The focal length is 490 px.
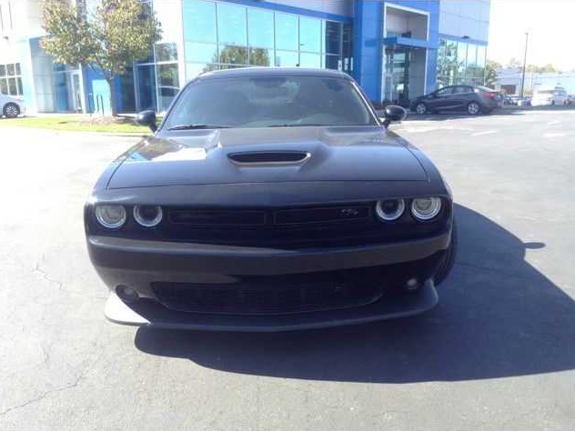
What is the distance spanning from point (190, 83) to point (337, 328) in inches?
106

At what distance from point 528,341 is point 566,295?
2.88ft

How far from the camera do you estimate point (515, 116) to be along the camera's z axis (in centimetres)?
2238

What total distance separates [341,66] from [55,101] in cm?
1694

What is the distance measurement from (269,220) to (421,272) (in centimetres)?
88

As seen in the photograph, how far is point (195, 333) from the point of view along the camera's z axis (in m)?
3.03

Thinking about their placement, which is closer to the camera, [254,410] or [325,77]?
[254,410]

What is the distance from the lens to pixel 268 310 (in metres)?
2.58

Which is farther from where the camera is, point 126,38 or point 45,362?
point 126,38

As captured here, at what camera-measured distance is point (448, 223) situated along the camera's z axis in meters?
2.68

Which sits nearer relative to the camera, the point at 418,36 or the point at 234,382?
the point at 234,382

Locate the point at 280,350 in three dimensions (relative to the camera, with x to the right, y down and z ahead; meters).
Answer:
(-0.04, 0.77, 2.80)

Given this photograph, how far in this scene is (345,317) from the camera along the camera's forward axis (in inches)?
100

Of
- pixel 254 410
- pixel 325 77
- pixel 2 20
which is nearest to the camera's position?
pixel 254 410

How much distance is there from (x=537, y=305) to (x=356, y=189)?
179cm

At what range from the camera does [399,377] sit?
8.30ft

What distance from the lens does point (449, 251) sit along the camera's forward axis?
312 cm

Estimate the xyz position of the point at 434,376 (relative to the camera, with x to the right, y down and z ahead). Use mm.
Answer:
(757, 833, 2531)

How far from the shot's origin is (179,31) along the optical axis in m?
20.8

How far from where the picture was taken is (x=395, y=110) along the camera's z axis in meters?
4.50

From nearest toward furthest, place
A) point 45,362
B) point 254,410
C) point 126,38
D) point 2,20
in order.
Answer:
1. point 254,410
2. point 45,362
3. point 126,38
4. point 2,20

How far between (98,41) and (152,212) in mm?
17628

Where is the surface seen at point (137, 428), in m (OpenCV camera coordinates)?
(-0.67, 0.95, 2.18)
